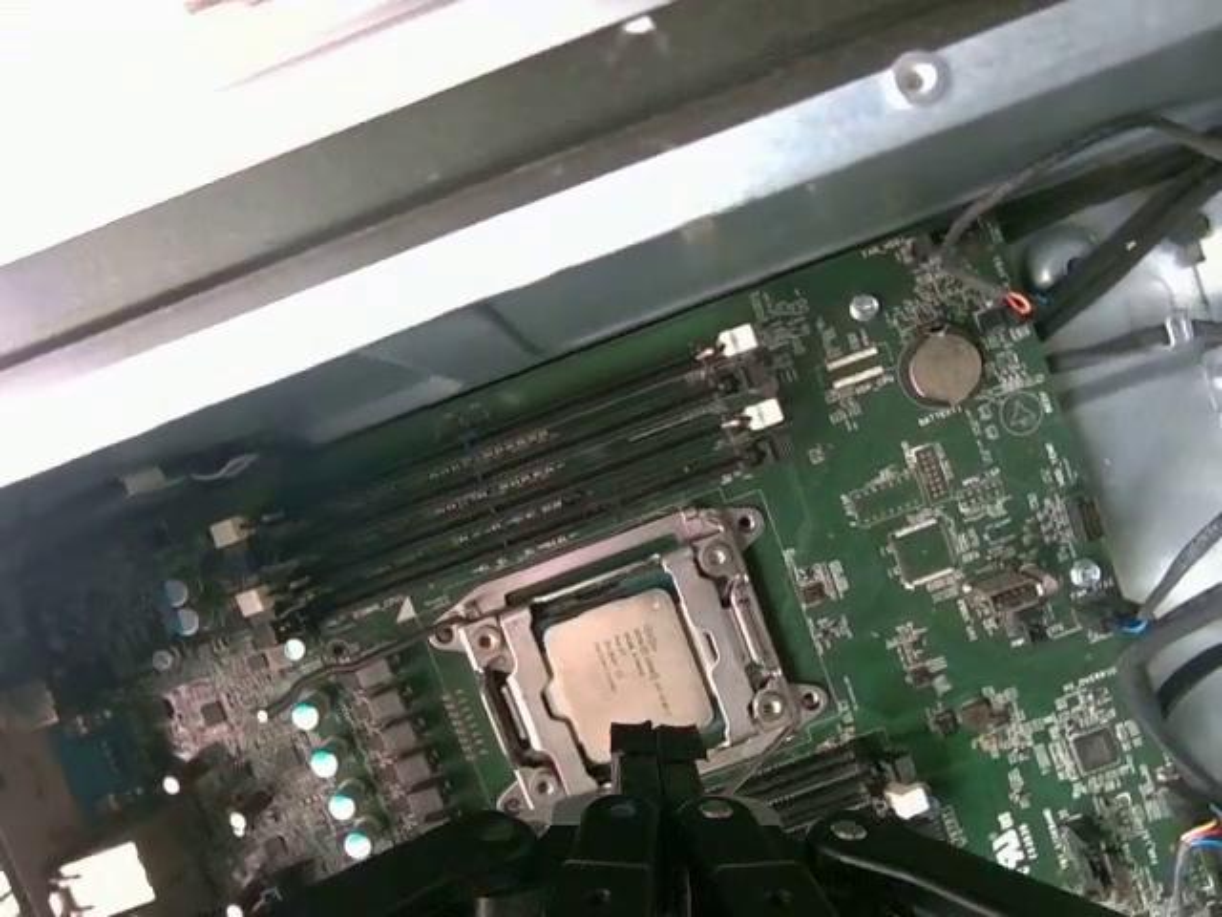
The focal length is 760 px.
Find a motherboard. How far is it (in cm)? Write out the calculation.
Pixel: (787, 520)
Edges: (146, 866), (1105, 546)
Apparent size = sqrt((1105 - 146)^2 + (866 - 546)^2) = 1011 px
Real size: about 28.7 cm
Depth = focal length * real size / apparent size = 760 * 28.7 / 1011 = 21.6 cm
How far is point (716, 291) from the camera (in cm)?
21.2
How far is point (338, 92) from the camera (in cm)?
23.5
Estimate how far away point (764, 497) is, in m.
0.221
